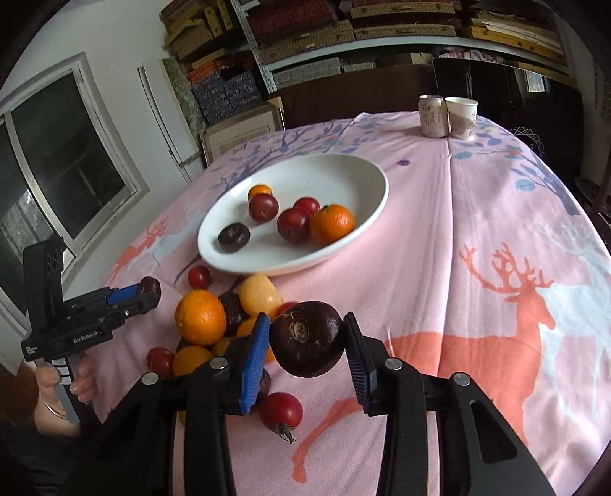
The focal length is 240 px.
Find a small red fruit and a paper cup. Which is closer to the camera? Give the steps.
Small red fruit: at (293, 221), depth ~ 24.3 cm
Paper cup: at (461, 109), depth ~ 31.5 cm
Comparison: 24.3 < 31.5
Closer: small red fruit
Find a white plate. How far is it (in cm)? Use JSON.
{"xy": [351, 181], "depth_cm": 32.1}
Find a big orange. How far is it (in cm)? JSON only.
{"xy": [200, 316], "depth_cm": 16.5}
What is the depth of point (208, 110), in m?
1.362
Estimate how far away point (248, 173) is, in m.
0.509
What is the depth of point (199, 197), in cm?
49.7
